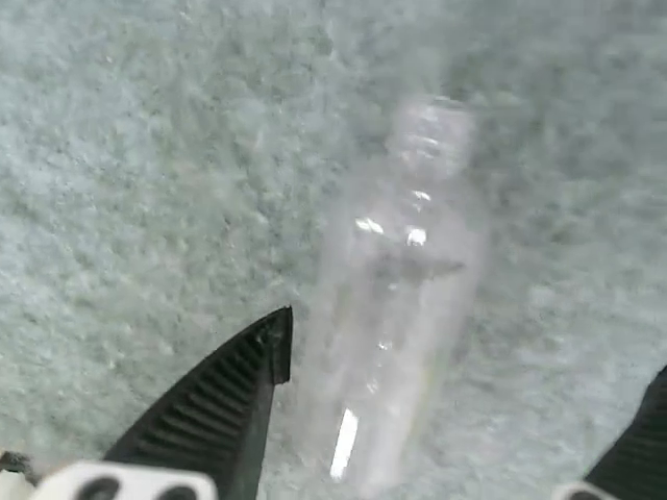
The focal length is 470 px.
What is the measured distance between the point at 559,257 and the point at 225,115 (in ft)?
0.369

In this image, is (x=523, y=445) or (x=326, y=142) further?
(x=523, y=445)

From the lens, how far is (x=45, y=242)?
0.161 m

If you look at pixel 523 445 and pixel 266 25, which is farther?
pixel 523 445

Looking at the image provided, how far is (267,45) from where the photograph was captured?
12.8cm

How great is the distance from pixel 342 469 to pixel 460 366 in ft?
0.243

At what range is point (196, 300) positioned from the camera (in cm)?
16.7

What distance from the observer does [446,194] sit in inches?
5.66

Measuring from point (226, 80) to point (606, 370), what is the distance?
161 mm

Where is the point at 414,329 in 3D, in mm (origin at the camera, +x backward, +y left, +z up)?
(-168, -26, -28)

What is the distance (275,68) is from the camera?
0.429ft

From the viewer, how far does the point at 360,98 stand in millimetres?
133

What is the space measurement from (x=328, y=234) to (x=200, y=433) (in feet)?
0.257

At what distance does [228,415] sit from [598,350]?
0.134 m

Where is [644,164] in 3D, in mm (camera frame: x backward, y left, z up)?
(-136, -87, 25)

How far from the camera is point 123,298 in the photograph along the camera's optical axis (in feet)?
0.555

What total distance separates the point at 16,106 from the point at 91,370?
10.1cm

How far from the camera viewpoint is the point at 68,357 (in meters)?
0.184

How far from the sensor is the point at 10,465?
0.710ft

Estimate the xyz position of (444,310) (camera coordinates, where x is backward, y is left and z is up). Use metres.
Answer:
(-0.163, -0.035, -0.021)
